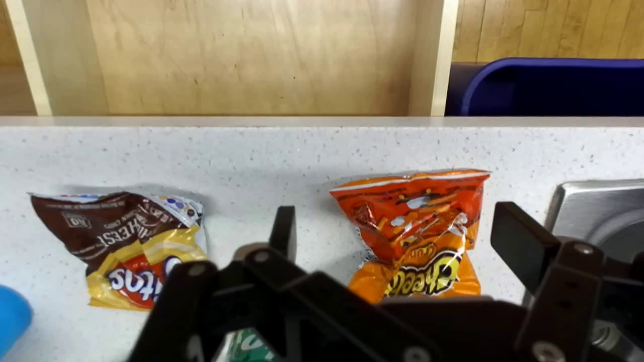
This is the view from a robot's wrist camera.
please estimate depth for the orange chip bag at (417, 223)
24.9 cm.

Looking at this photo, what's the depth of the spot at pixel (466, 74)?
65.8 cm.

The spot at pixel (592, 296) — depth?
8.5 cm.

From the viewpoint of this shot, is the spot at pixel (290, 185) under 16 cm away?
No.

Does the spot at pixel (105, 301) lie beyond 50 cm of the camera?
No.

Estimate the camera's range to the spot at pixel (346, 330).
7.6 cm.

